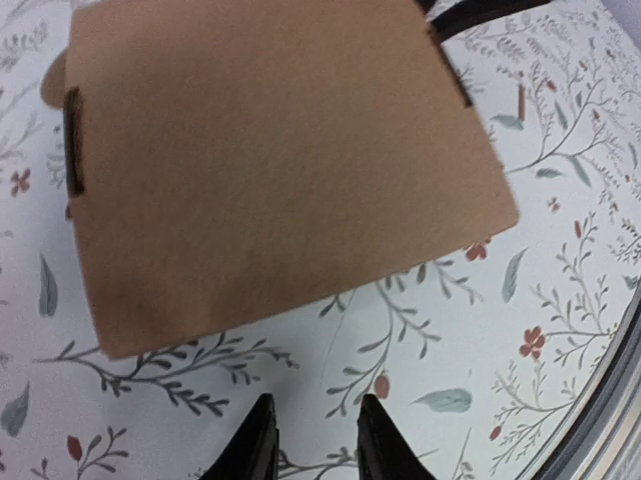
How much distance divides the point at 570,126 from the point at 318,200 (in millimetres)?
219

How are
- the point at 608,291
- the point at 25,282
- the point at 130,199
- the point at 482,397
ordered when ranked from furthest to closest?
the point at 608,291 > the point at 482,397 > the point at 25,282 > the point at 130,199

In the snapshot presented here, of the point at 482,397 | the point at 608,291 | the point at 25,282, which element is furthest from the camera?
the point at 608,291

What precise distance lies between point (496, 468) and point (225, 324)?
15.8 cm

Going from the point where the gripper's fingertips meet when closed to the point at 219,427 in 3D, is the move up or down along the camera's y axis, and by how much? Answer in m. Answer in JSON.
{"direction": "down", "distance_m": 0.021}

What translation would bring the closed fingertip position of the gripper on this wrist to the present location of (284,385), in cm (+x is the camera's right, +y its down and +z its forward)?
(-1.3, 0.5, 2.9)

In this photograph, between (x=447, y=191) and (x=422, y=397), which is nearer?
(x=447, y=191)

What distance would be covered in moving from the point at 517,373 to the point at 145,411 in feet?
0.55

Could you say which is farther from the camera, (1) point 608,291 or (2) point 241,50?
(1) point 608,291

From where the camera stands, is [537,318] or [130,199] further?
[537,318]

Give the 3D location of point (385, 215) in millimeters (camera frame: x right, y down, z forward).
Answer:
(16, -5, 81)

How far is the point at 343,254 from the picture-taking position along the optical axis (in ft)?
0.26

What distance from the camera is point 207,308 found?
2.89 inches

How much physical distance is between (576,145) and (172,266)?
0.25m

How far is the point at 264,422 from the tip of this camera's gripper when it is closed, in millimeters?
22

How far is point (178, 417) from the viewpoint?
0.364ft

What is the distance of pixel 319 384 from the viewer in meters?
0.12

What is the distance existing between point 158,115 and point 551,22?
334 mm

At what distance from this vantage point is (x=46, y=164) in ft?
0.39

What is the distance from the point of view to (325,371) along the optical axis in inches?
4.94

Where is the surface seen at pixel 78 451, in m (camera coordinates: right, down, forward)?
(-0.099, 0.090, 0.098)

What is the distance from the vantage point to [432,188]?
0.274 feet

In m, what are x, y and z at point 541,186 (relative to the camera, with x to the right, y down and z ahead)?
(0.129, -0.028, 0.167)

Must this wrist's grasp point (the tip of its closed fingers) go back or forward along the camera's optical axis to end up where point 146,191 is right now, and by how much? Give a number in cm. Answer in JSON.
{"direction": "back", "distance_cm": 1.7}

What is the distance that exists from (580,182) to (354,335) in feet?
0.59

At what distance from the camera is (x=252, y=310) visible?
0.244ft

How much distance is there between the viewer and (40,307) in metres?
0.11
